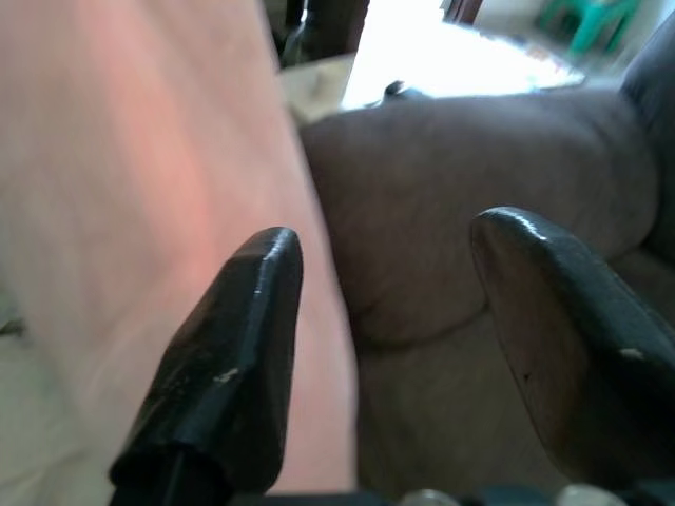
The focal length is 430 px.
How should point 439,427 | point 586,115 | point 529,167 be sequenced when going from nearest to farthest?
1. point 439,427
2. point 529,167
3. point 586,115

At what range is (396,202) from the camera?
1.355 ft

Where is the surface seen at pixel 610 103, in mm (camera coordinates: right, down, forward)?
(427, -222, 670)

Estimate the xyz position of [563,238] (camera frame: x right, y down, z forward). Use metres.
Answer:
(0.039, -0.001, 0.075)

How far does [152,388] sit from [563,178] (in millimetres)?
557

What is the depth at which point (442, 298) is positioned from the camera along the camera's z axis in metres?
0.415

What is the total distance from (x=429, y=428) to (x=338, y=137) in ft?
1.033

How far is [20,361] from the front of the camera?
888 mm

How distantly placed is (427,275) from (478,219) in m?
0.311

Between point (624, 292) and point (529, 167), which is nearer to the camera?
point (624, 292)

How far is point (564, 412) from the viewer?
6.7 centimetres

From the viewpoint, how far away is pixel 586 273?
0.218ft

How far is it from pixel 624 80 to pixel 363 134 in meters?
0.523

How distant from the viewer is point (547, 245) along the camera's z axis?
0.074 m

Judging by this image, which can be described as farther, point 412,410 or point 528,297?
point 412,410

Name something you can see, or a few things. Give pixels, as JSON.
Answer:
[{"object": "pillow", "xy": [136, 191]}]

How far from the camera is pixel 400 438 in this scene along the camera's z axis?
44.6 centimetres

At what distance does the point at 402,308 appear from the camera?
0.404 meters
